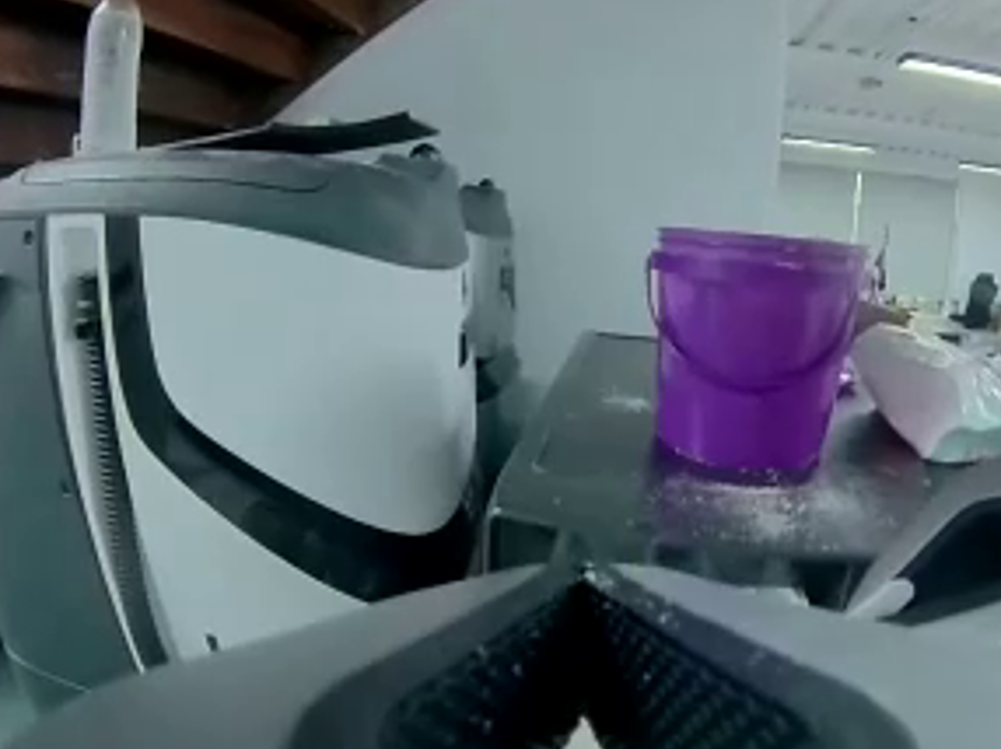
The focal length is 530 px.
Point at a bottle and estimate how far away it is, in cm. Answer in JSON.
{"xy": [110, 57], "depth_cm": 45.8}
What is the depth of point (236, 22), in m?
1.217
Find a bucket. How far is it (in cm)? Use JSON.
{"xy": [757, 344], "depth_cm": 33.8}
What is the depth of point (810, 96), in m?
3.745
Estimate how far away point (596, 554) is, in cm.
27.5
